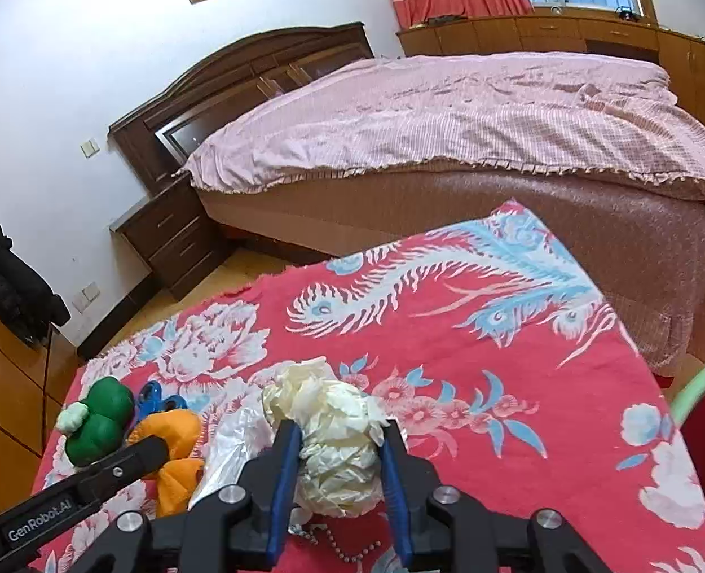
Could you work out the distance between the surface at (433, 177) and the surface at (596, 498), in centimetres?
About 64.2 cm.
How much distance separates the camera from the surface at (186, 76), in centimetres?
About 158.6 cm.
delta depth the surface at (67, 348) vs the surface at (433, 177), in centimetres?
About 68.9 cm.
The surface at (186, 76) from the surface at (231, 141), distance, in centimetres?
About 69.2 cm.
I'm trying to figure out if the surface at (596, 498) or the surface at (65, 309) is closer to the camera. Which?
The surface at (596, 498).
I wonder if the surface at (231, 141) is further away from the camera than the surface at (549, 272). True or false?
True.
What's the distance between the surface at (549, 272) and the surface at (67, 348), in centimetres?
About 201.5 cm.
